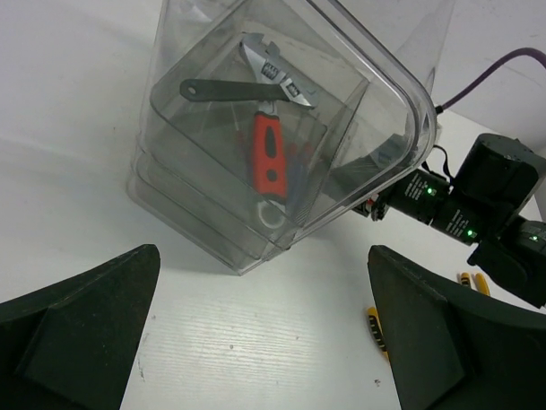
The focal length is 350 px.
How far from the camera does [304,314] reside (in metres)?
0.443

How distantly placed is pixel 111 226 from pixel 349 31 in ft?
1.067

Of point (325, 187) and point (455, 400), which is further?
point (325, 187)

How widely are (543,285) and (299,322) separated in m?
0.260

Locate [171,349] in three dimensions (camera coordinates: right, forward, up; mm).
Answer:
(-107, 364, -152)

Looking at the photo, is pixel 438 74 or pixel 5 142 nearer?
pixel 5 142

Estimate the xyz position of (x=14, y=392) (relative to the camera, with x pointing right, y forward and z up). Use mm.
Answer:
(-52, 69, -38)

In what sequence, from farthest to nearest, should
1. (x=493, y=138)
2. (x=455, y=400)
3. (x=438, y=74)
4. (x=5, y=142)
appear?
(x=438, y=74) > (x=5, y=142) > (x=493, y=138) > (x=455, y=400)

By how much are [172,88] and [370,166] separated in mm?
183

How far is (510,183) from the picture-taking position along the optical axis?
329 mm

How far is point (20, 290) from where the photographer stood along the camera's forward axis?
331 millimetres

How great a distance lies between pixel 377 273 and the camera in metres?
0.137

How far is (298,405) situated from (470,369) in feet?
1.240

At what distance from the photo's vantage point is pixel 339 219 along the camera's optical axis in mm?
530

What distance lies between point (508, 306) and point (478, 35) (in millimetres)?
714

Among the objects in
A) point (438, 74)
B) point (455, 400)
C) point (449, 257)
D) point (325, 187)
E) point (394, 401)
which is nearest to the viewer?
point (455, 400)

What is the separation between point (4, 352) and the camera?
2.60 inches

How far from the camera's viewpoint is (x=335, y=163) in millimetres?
264

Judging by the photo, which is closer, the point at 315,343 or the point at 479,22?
the point at 315,343

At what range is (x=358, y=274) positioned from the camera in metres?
0.503

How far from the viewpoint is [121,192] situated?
0.409m

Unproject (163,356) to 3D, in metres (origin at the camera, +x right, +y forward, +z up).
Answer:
(-0.113, 0.358, -0.157)

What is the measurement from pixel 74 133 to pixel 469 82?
0.731 m
